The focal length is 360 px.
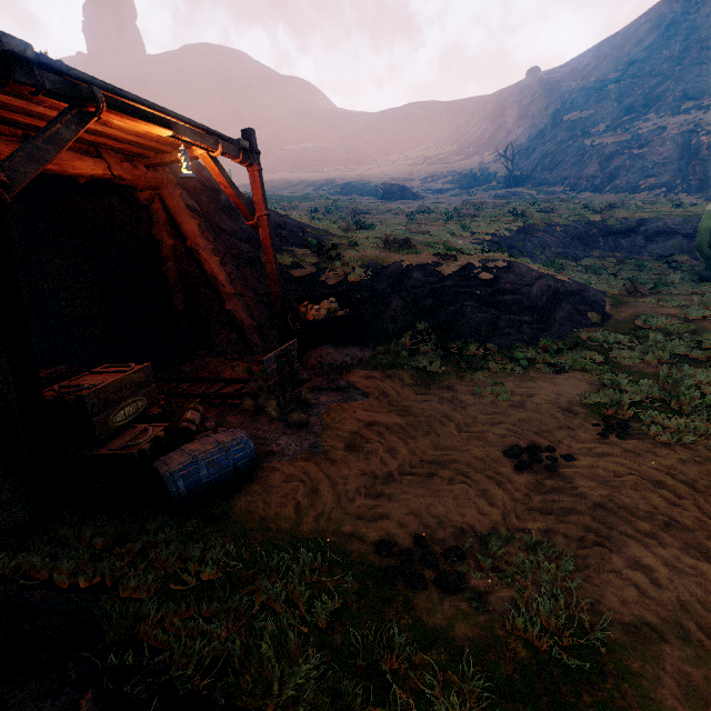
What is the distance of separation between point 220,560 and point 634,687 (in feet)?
10.4

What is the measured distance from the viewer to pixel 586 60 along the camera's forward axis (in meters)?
69.6

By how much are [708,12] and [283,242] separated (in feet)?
284

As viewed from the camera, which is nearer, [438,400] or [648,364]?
[438,400]

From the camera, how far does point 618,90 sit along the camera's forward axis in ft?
185

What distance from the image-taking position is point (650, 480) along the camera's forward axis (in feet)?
13.5

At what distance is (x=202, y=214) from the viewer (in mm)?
9180

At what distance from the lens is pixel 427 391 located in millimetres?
7027

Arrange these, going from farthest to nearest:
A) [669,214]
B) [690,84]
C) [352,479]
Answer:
[690,84], [669,214], [352,479]

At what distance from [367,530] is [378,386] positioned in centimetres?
385

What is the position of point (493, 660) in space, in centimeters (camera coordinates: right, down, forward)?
(95, 210, 245)

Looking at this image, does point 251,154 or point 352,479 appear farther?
point 251,154

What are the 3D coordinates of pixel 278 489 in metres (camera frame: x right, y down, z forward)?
(-0.92, 1.59, 4.23)

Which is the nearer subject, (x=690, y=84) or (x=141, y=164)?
(x=141, y=164)

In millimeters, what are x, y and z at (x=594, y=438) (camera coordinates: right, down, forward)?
(3386, 1170, 5027)

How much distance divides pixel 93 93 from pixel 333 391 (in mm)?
5265

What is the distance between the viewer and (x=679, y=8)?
201 ft

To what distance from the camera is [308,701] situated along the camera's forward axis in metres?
2.02

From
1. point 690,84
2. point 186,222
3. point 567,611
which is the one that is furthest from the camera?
point 690,84

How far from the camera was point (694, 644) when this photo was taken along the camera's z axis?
97.3 inches

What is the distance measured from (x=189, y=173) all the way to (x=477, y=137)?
9162cm

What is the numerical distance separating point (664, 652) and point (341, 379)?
5315 mm

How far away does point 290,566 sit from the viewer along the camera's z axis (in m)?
3.22
